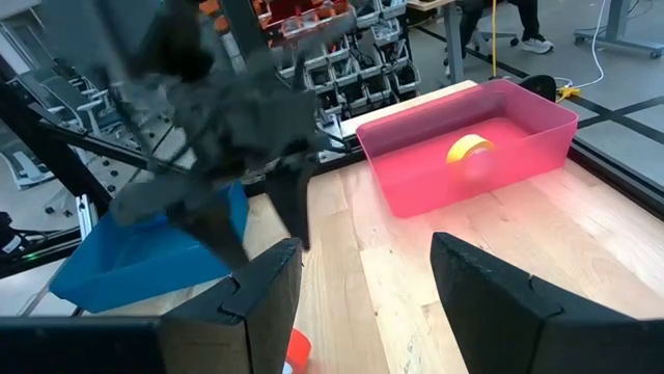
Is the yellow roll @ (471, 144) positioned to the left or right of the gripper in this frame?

Right.

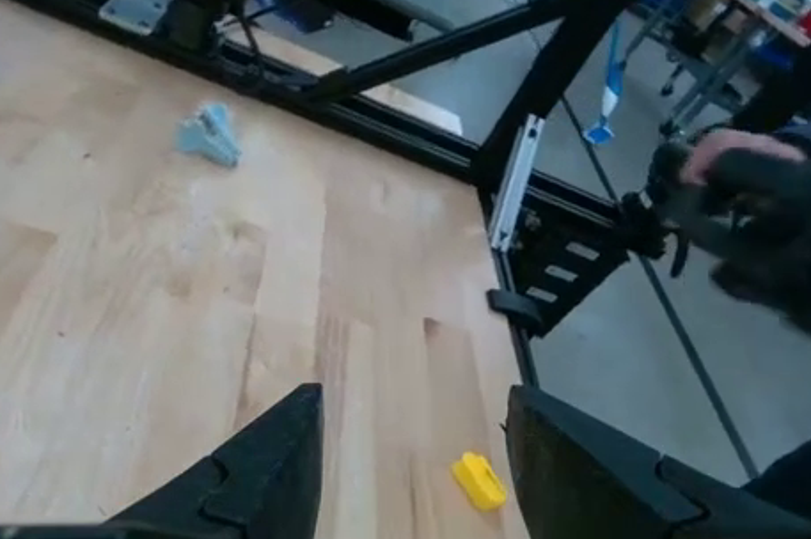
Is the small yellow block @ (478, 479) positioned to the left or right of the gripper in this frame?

Right.

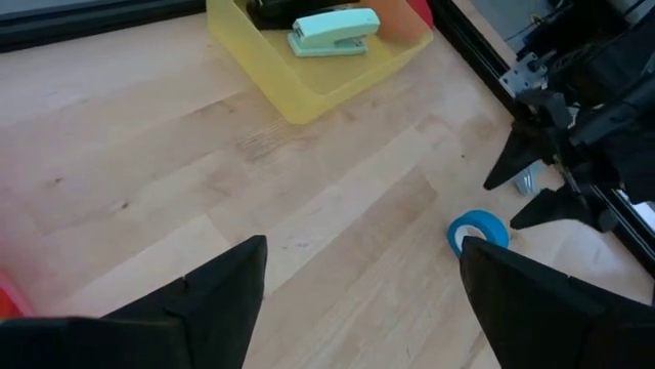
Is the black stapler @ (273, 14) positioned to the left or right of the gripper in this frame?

Left.

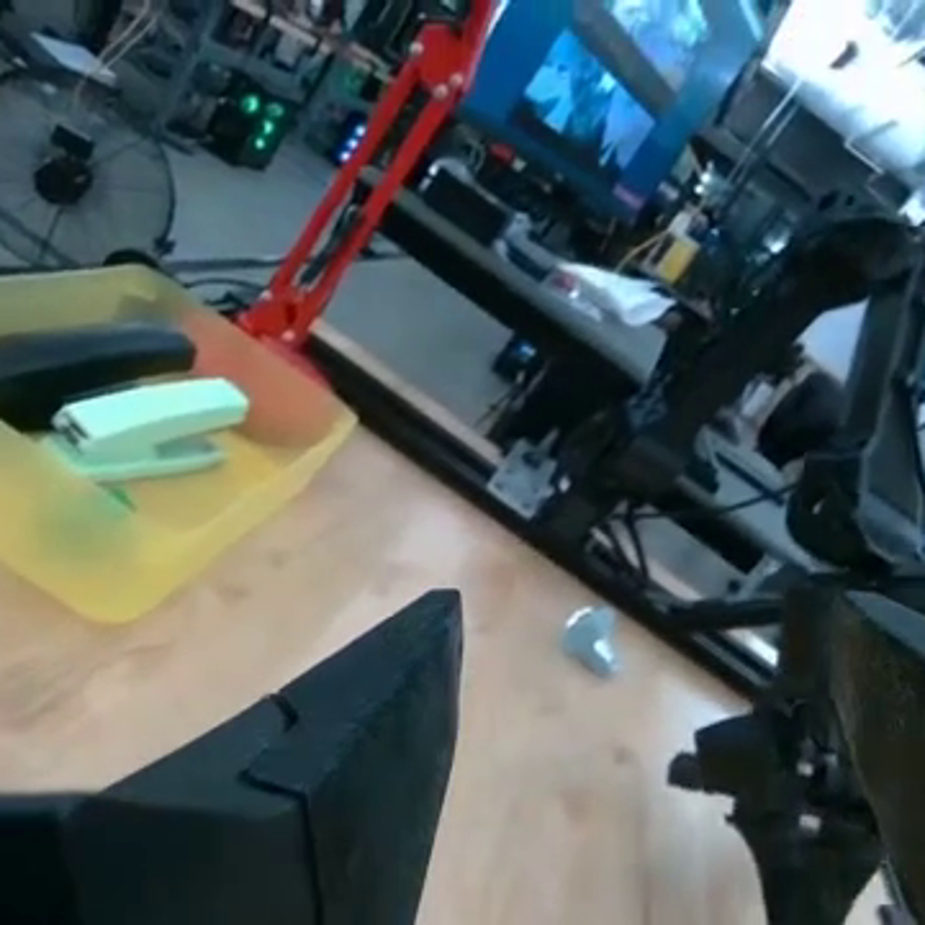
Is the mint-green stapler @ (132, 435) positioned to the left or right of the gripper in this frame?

Left.

